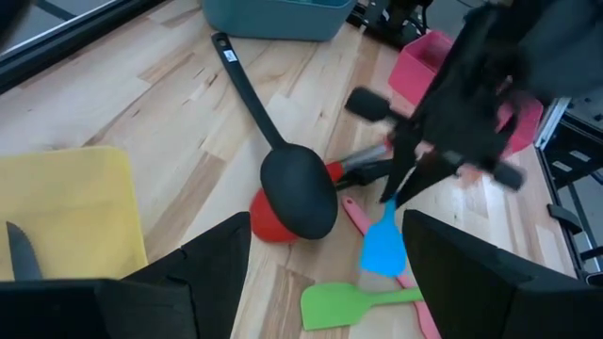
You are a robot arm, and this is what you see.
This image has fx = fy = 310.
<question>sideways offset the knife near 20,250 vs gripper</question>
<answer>22 centimeters left</answer>
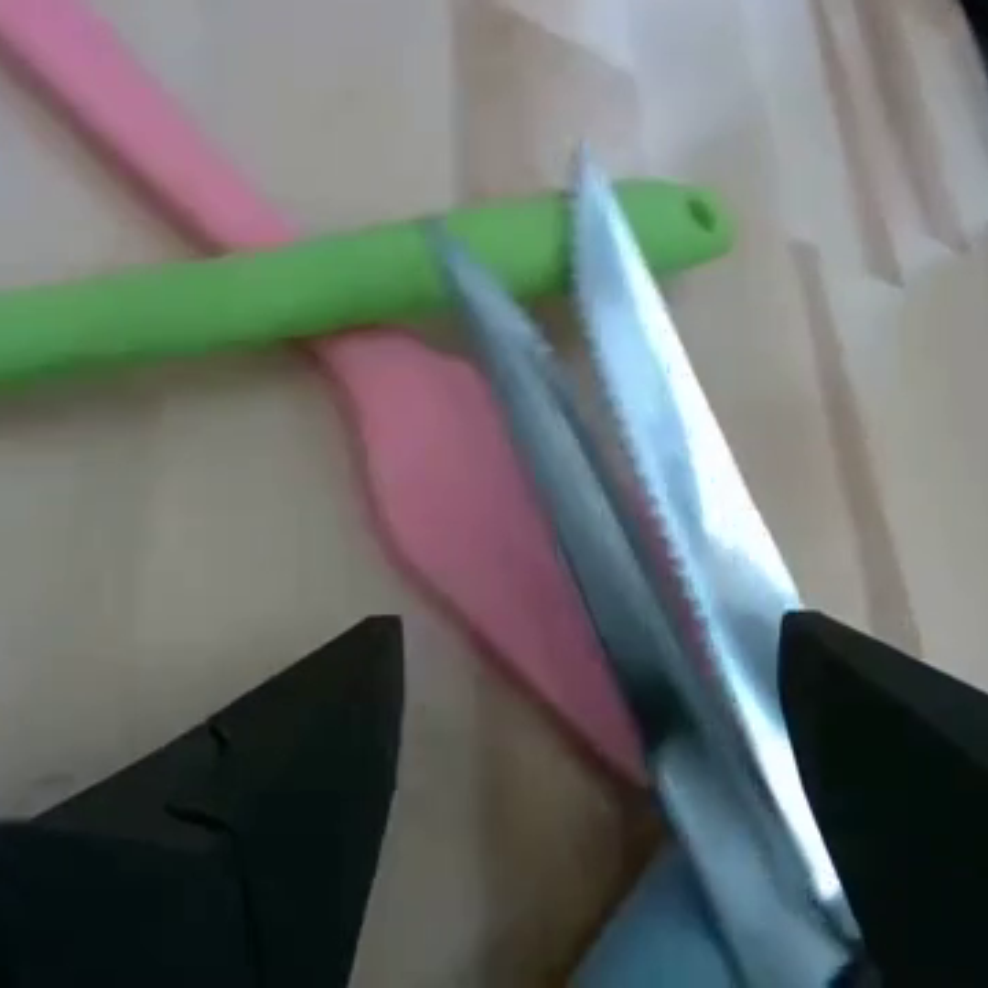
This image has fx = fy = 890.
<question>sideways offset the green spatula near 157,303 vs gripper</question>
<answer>5 centimeters left</answer>
